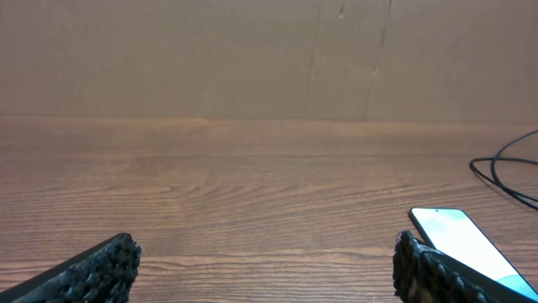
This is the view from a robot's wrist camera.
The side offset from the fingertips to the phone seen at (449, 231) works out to 22.4 cm to the right.
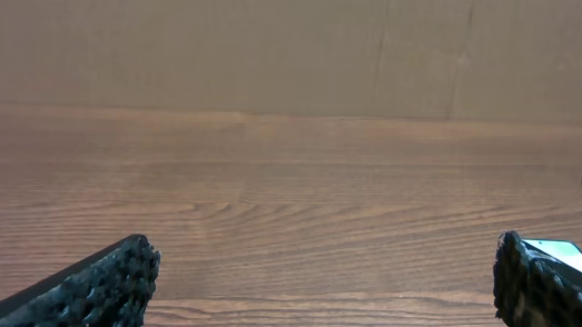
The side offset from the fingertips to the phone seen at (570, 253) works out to 24.3 cm to the right.
